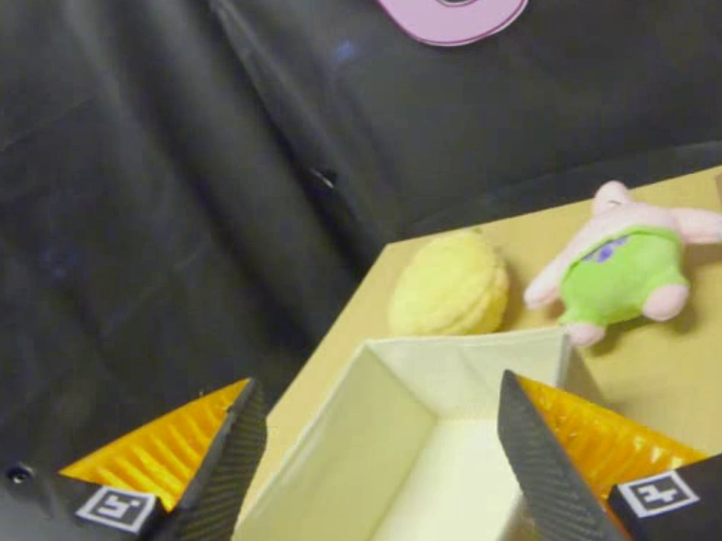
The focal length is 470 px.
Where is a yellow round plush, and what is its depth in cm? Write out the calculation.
Position in the image: (451, 284)
Endpoints: (395, 283), (510, 283)
Apparent size = 510 − 395 = 115 px
True size ≈ 14.2 cm
Distance = focal length × true size / apparent size = 470 × 14.2 / 115 = 58.0 cm
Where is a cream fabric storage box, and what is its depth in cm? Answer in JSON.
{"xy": [330, 472], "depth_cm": 33.0}
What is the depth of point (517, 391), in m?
0.128
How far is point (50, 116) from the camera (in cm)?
70.7
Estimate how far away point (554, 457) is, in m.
0.090
